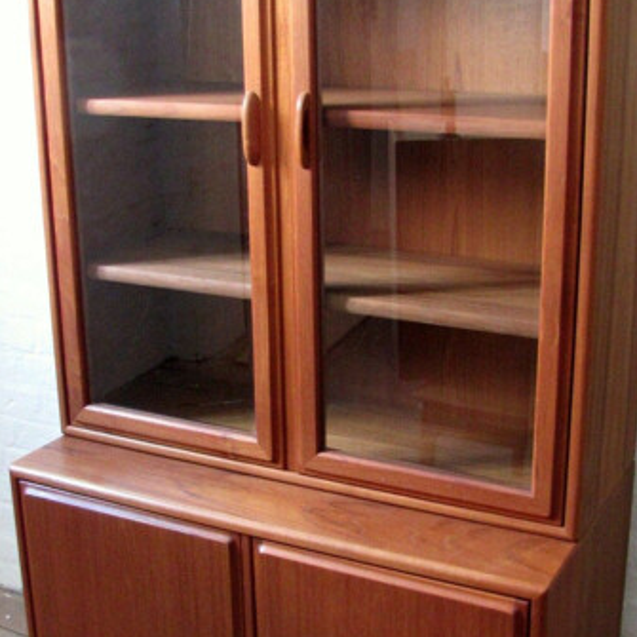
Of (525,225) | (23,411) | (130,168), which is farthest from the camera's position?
(23,411)

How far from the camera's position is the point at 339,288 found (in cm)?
179

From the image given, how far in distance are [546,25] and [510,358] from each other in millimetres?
463

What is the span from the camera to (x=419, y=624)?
5.40 feet

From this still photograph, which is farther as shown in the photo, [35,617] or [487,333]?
[35,617]

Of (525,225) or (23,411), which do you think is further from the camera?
(23,411)

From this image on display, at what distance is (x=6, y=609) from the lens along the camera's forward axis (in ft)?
8.89

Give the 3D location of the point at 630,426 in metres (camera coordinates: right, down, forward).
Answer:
(0.51, 0.18, 1.90)

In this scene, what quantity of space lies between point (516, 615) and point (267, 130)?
2.54 ft

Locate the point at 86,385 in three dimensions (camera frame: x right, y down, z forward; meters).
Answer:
(-0.40, 0.12, 2.04)

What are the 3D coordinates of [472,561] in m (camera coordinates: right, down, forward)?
(0.21, 0.34, 1.62)

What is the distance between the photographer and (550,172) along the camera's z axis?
5.09 ft

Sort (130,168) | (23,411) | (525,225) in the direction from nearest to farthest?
1. (525,225)
2. (130,168)
3. (23,411)

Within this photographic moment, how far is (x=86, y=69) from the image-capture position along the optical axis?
192 cm

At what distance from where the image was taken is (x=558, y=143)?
60.4 inches

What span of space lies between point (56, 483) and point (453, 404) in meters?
0.68

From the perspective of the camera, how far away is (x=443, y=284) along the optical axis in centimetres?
177

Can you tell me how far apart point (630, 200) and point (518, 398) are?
1.07 ft

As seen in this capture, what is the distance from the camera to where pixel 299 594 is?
1742 millimetres

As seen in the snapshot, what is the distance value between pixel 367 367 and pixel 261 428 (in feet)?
0.65

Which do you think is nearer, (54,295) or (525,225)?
(525,225)

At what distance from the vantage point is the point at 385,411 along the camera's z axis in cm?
183

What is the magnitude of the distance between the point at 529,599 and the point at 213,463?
598 millimetres
